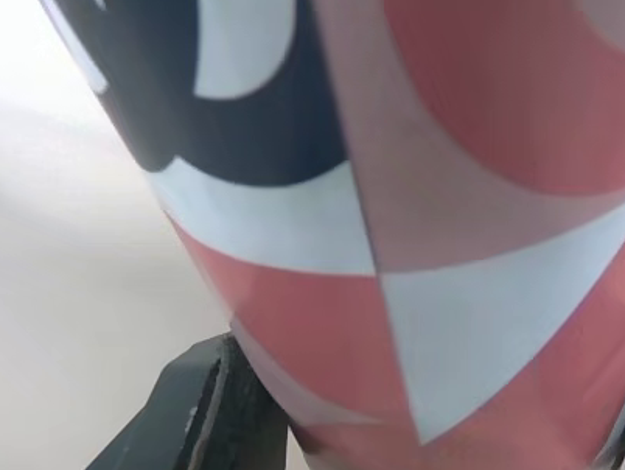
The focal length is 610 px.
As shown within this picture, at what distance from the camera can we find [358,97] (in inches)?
1.85

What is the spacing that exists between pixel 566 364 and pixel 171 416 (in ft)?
0.14

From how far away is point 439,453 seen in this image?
6.2cm

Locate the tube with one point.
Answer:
(476, 190)

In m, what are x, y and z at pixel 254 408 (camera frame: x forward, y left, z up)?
(0.071, 0.007, -0.020)

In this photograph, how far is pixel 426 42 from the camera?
44mm

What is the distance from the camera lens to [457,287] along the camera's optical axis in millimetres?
55

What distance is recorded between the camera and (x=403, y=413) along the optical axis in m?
0.06

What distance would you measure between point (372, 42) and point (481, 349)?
0.03 m

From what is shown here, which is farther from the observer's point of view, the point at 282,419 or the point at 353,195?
the point at 282,419

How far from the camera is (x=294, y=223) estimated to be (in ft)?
0.18

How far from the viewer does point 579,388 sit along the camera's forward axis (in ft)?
0.20

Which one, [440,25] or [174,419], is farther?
[174,419]

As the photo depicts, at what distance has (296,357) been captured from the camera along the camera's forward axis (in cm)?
6.1

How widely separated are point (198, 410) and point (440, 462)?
27 mm

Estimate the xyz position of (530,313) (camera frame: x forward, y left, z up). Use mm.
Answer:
(54, -20, -7)

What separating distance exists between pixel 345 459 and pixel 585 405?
0.03 meters
